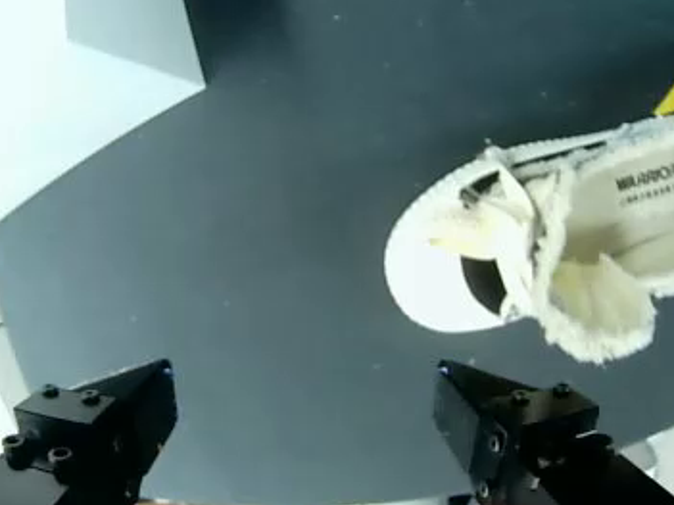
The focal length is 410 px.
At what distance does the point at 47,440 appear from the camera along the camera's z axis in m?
0.059

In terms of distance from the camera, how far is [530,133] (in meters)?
0.239

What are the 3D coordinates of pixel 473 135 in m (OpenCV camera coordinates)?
(0.090, -0.075, 0.247)

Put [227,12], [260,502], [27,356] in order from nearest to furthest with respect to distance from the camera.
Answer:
[227,12]
[260,502]
[27,356]

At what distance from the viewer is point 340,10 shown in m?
0.248

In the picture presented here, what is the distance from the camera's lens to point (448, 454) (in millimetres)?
294

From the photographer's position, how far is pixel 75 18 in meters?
0.146

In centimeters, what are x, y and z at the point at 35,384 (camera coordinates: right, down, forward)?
(-38.6, 18.3, 40.2)

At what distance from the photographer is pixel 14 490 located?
44 millimetres

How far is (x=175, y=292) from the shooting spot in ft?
1.042

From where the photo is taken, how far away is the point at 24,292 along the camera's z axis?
37.1 cm

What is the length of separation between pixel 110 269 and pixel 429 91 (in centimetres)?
30.6

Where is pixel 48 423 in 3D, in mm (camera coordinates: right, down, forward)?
(-55, 35, 59)

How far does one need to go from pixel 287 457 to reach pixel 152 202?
24.9 cm

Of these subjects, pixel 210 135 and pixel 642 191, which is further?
pixel 210 135

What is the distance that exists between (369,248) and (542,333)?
0.460 feet

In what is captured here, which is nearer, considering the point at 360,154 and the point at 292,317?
the point at 360,154

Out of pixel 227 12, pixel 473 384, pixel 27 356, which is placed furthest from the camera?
pixel 27 356

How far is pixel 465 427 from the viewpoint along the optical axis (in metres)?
0.090

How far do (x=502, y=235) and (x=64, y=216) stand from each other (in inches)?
14.75

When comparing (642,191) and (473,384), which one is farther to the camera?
(642,191)

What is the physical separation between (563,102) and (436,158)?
9.9 centimetres

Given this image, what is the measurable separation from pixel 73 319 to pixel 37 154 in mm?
190
